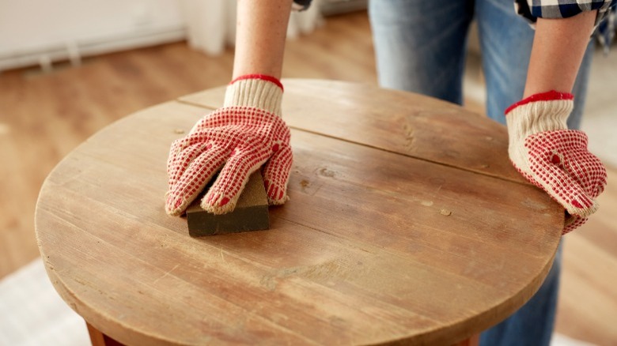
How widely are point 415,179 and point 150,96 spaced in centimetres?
183

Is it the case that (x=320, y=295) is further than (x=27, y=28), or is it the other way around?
(x=27, y=28)

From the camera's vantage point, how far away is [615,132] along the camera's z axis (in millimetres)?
2059

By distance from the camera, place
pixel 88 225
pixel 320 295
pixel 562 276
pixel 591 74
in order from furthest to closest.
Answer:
pixel 591 74 → pixel 562 276 → pixel 88 225 → pixel 320 295

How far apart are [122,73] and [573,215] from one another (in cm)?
230

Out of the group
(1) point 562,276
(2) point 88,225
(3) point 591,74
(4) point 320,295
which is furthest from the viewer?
(3) point 591,74

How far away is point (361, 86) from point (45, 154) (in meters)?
1.39

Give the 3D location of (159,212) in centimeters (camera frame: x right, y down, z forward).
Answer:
(-18, 5, 71)

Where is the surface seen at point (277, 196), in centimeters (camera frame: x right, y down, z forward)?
(-4, 3, 71)

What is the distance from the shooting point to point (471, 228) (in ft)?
2.21

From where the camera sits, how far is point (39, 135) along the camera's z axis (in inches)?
83.2

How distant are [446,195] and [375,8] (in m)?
0.53

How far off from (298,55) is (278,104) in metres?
2.04

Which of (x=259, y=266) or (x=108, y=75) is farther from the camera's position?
(x=108, y=75)

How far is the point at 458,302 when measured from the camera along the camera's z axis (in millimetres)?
572

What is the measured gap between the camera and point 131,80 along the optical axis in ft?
8.37

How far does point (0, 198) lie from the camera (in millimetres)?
1763

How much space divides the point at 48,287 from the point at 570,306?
1.27 metres

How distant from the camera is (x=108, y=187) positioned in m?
0.76

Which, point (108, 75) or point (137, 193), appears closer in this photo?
point (137, 193)

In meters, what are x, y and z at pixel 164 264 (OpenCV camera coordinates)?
(-0.16, 0.10, 0.63)

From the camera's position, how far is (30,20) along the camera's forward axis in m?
2.54

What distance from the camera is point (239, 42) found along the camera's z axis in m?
0.84
